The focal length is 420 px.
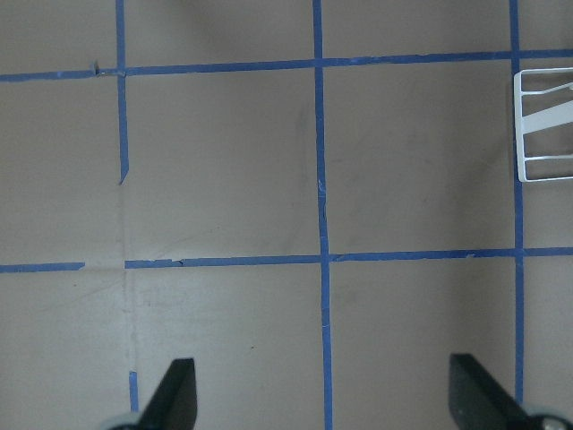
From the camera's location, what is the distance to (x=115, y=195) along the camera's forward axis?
20.34 inches

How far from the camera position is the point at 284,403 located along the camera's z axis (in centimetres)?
52.2

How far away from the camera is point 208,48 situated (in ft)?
1.660

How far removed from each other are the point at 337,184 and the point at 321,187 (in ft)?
0.062

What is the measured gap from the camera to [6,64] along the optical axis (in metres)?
0.513

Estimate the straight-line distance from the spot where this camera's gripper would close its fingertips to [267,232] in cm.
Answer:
35.7

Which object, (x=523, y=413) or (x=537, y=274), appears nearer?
(x=523, y=413)

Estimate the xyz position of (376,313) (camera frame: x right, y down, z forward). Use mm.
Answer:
(109, 121, 514)

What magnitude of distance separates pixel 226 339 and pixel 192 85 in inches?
12.44

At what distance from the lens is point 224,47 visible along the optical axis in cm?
50.6

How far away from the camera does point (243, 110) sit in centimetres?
50.8

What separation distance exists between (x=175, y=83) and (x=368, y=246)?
0.309 m

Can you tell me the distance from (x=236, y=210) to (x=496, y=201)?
1.037 ft

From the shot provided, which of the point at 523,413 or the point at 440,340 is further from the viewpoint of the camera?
the point at 440,340

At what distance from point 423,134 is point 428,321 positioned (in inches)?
8.98

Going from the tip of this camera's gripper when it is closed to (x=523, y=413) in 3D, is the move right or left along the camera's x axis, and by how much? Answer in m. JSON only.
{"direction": "right", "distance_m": 0.052}

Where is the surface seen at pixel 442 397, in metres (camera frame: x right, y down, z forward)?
(0.192, 0.226, 0.517)

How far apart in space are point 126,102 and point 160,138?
6.1cm

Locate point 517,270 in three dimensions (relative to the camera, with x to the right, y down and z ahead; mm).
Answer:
(279, 67, 508)

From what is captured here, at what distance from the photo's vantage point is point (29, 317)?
52.6 centimetres

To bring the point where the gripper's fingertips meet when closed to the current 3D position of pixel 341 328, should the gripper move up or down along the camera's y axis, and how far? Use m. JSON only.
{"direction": "down", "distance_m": 0.083}

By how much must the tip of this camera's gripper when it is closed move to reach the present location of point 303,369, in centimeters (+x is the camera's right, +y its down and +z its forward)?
(0.8, 13.5, 36.0)

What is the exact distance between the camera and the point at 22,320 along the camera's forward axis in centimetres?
52.6

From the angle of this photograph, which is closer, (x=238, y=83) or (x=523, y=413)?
(x=523, y=413)

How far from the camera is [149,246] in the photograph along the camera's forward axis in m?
0.518
